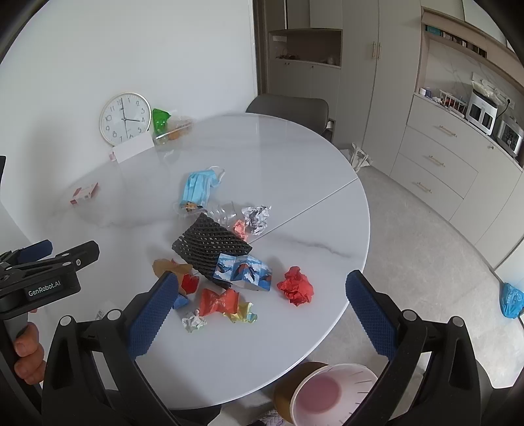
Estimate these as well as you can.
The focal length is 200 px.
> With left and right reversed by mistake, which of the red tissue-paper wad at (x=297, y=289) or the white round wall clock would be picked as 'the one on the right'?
the white round wall clock
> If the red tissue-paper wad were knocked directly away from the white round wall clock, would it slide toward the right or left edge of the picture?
right
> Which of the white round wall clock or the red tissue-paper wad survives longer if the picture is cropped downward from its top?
the red tissue-paper wad
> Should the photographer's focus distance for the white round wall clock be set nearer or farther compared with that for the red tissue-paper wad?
farther
